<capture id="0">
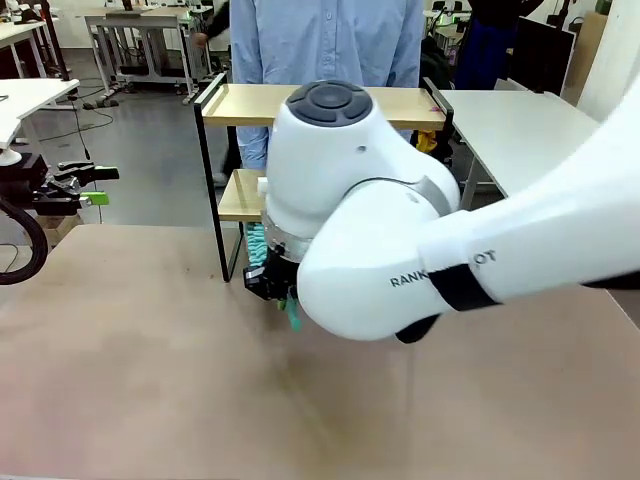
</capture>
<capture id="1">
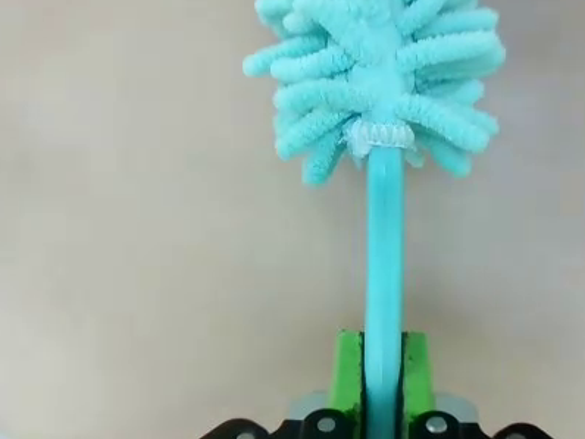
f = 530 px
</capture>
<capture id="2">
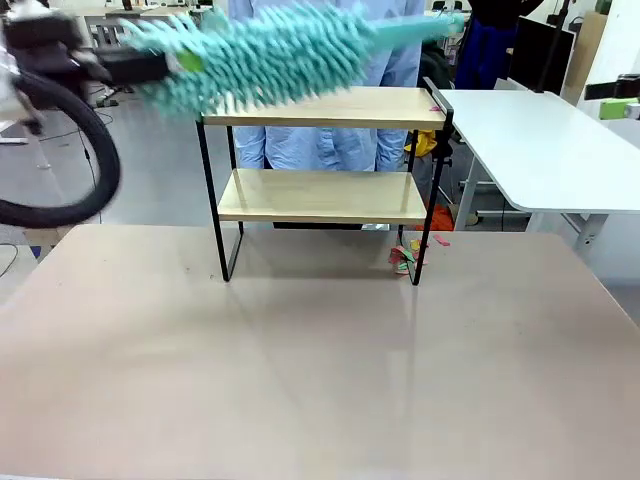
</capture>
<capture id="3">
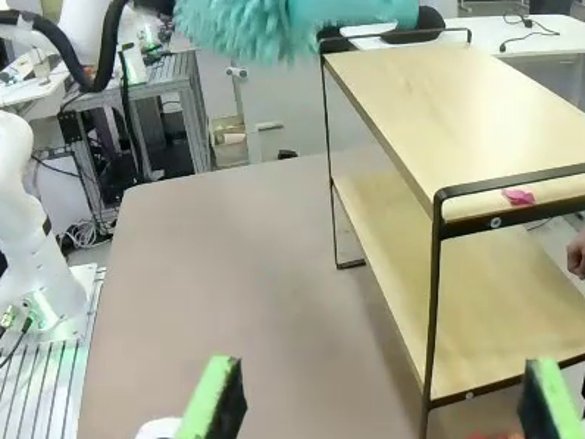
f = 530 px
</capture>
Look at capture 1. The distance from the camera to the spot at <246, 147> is 301 millimetres.
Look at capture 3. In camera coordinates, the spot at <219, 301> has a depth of 802 millimetres.
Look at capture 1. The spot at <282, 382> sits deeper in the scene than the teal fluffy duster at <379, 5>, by 185 millimetres.
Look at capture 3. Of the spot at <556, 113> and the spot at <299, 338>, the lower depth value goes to the spot at <556, 113>.
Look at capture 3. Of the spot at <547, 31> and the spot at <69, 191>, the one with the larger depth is the spot at <69, 191>.
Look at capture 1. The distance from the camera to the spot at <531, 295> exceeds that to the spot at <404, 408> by 154 millimetres.
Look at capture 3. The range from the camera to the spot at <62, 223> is 2590 millimetres.
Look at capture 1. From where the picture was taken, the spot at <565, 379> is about 263 millimetres away.
